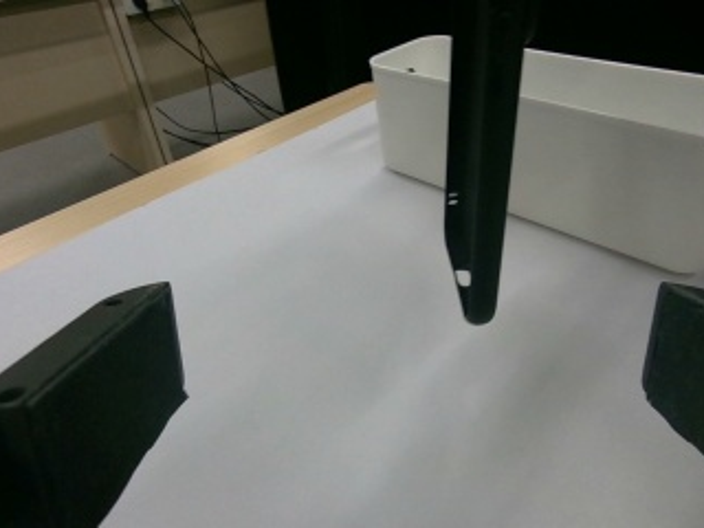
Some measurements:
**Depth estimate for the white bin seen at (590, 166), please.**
Approximately 29.5cm

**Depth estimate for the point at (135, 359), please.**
Approximately 7.6cm

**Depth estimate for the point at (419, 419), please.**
Approximately 23.5cm

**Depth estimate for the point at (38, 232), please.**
Approximately 43.0cm

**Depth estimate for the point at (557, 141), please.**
Approximately 30.2cm

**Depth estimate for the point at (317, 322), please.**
Approximately 29.3cm

